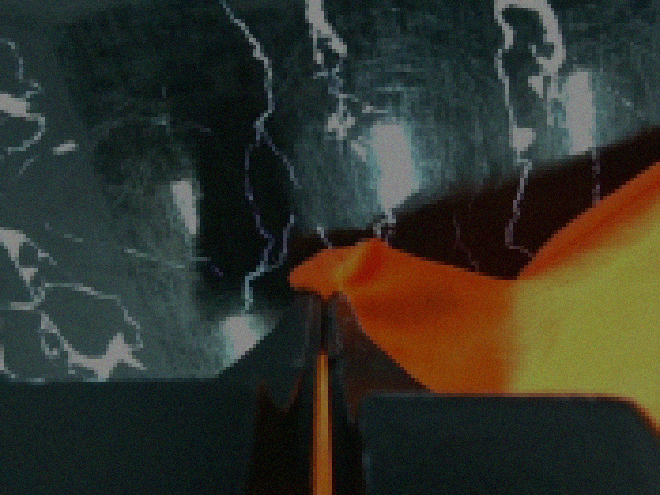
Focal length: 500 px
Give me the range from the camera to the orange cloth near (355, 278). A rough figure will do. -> It's about 15cm away.
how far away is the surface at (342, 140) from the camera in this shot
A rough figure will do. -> Maybe 14cm.
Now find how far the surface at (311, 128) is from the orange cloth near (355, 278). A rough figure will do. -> Best guess: 4cm.
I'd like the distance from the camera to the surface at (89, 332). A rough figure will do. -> I'd estimate 15cm.
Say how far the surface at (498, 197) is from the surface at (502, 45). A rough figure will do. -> I'd say 4cm.
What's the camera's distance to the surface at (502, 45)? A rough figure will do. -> The surface at (502, 45) sits about 13cm away.
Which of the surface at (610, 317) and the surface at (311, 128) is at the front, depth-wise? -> It looks like the surface at (311, 128) is nearer.
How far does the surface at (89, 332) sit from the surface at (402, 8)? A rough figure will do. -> Estimated: 13cm.
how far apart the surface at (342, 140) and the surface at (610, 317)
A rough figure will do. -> About 11cm.
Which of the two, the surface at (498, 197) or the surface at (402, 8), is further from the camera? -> The surface at (498, 197) lies farther out.
